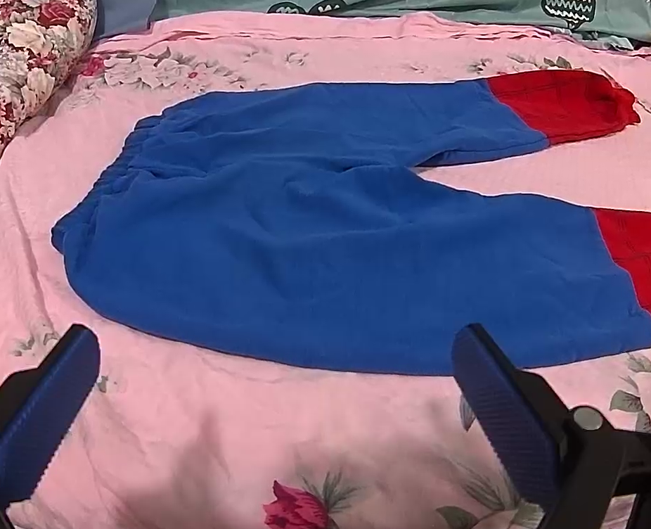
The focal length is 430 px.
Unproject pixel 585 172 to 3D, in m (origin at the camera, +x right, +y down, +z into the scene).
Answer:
(0.274, -0.084, 0.384)

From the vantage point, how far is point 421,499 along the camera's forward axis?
16.8 cm

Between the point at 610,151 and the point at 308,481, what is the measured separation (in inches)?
18.72

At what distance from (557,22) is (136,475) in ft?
3.164

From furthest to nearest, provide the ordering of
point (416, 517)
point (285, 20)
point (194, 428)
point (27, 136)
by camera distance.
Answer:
1. point (285, 20)
2. point (27, 136)
3. point (194, 428)
4. point (416, 517)

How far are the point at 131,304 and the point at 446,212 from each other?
0.766 feet

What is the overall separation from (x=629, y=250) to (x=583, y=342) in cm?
12.6

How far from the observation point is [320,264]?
0.278 m

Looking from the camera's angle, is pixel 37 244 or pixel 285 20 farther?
pixel 285 20

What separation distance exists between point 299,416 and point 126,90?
0.520 m

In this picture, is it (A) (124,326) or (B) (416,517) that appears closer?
(B) (416,517)

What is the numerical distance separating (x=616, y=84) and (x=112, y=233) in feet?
2.557

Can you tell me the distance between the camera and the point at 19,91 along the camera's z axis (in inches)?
16.29

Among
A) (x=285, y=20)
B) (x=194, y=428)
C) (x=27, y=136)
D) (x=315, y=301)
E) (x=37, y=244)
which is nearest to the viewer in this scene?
(x=194, y=428)

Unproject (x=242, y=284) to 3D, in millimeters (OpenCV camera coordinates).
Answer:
(-51, 13, 265)

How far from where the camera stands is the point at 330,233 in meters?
0.298

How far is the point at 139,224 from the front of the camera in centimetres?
28.5

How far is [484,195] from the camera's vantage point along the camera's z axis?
0.354m

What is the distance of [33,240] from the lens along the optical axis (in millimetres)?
307

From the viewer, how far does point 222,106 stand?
0.433 metres

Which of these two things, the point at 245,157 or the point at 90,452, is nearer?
the point at 90,452

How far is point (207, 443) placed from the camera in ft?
0.628

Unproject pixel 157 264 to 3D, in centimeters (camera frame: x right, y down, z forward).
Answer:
(-11.0, 0.1, 26.9)
